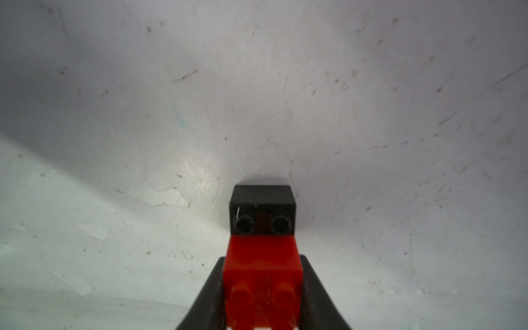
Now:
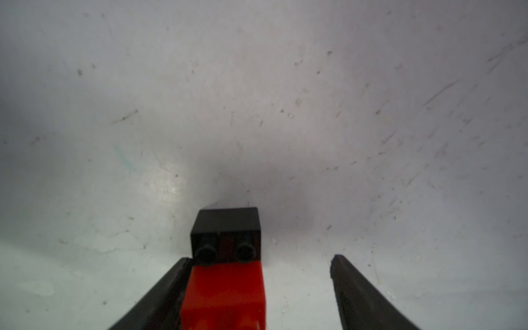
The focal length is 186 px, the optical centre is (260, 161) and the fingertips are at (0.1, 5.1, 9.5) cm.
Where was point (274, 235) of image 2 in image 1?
[311, 210]
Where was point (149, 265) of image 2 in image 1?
[191, 223]
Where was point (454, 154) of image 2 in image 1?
[520, 144]
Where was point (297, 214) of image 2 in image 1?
[338, 191]
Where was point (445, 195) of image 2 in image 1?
[502, 189]
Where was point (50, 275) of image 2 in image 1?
[105, 220]
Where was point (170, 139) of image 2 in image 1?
[224, 99]
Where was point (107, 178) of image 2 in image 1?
[162, 134]
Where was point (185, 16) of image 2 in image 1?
out of view
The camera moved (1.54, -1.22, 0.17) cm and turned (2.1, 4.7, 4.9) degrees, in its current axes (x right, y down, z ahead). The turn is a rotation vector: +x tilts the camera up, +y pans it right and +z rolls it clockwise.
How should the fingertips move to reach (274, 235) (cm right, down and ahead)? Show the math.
Same point in image 1: (311, 210)
Lens distortion: small
Corrected for the turn = (311, 210) rotated by (-2.1, -4.7, -4.9) degrees = (300, 212)
Parallax in x = 300 - 274 = 26 px
Pixels from centre = 300 - 260 = 40 px
Depth = (focal length * move right - pixels from centre * move ahead) / parallax = (186 * 1.54 - 40 * 0.17) / 26 = (286.44 - 6.8) / 26 = 279.64 / 26 = 10.8 cm
Right of the camera ~ 0.8 cm
Down from the camera ~ 4.0 cm
From the fingertips = (right, down, depth) - fingertips = (0.8, 4.0, 10.8) - (0.1, 5.1, 9.5) = (0.7, -1.1, 1.3) cm
Would the fingertips close on that exact spot? no
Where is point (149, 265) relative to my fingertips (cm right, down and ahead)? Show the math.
Same point in image 1: (191, 223)
Lens distortion: small
Corrected for the turn = (191, 223) rotated by (-2.1, -4.7, -4.9) degrees = (178, 240)
Parallax in x = 178 - 149 = 29 px
Pixels from centre = 178 - 260 = -82 px
Depth = (focal length * move right - pixels from centre * move ahead) / parallax = (186 * 1.54 - (-82) * 0.17) / 29 = (286.44 - (-13.94)) / 29 = 300.38 / 29 = 10.4 cm
Right of the camera ~ -6.3 cm
Down from the camera ~ 5.5 cm
From the fingertips = (right, down, depth) - fingertips = (-6.3, 5.5, 10.4) - (0.1, 5.1, 9.5) = (-6.4, 0.4, 0.9) cm
Would the fingertips close on that exact spot? no
